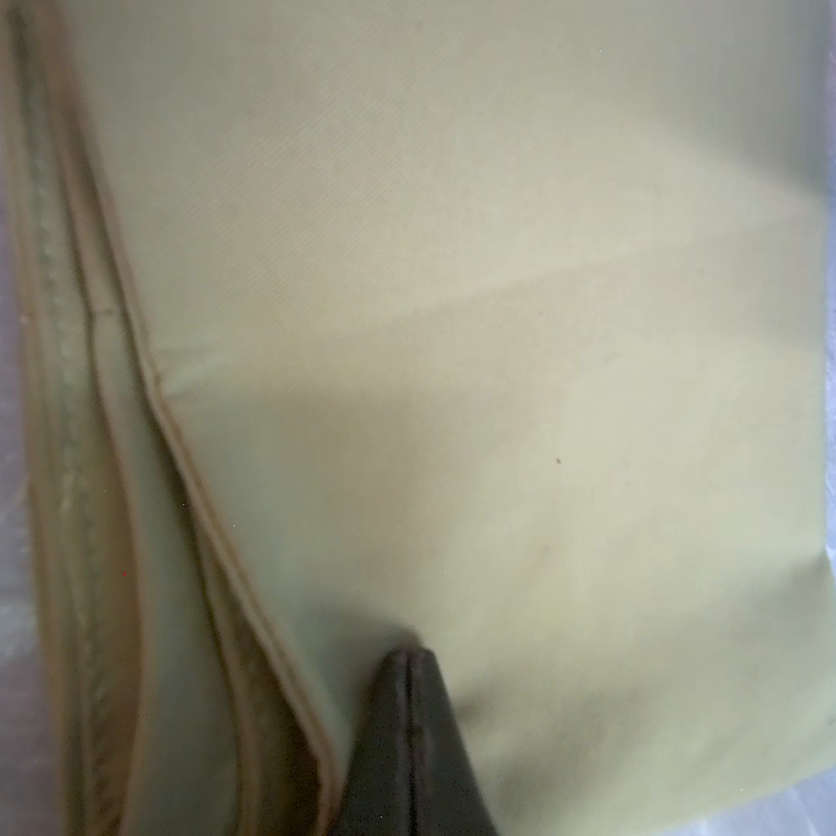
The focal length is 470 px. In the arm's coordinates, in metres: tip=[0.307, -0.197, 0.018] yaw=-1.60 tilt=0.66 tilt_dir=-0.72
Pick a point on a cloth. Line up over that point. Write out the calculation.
Cloth: pixel (421, 256)
Going straight down, the gripper lands at: (389, 660)
Error right in the picture ≈ 0.001 m
Error up in the picture ≈ 0.079 m
Picture right, in the arm's axes = (cos(yaw), sin(yaw)) = (cos(-1.60), sin(-1.60)) = (-0.029, -1.000)
Picture up, in the arm's axes = (-sin(yaw), cos(yaw)) = (1.000, -0.029)
Move = error right × picture right + error up × picture up = 0.001 × (-0.029, -1.000) + 0.079 × (1.000, -0.029) = (0.079, -0.003) m
Target = tip + move = (0.307, -0.197) + (0.079, -0.003) = (0.386, -0.200) m
Distance to move = √(0.079² + (-0.003)²) = 0.079 m
Already lined up (within 0.02 m)? 0.079 ≥ 0.02, so no
